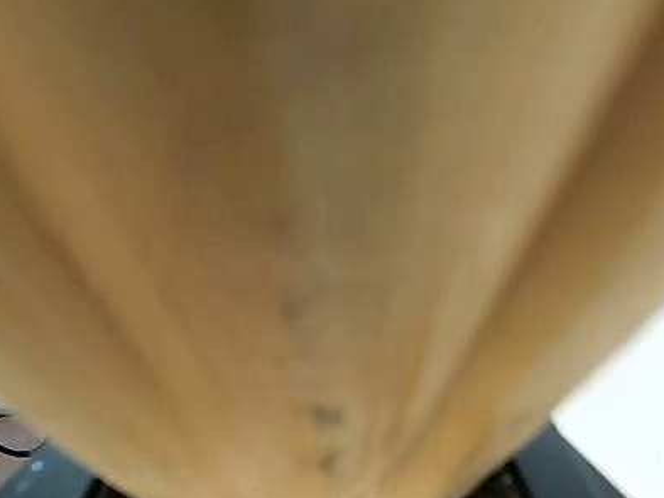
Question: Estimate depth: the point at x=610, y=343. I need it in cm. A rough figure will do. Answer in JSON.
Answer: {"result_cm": 5}

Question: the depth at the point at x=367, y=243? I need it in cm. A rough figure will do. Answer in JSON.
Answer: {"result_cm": 5}

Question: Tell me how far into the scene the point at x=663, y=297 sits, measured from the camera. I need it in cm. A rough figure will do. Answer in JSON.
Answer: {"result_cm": 5}

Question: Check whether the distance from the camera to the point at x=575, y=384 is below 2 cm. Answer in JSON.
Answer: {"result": false}

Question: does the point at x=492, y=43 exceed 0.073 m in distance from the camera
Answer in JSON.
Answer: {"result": false}

